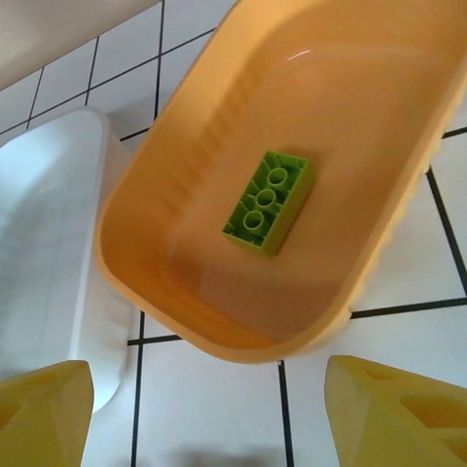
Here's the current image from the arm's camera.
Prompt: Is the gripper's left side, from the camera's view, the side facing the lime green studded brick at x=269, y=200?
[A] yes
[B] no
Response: [B]

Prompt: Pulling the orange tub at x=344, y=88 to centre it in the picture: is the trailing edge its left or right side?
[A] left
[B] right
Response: [B]

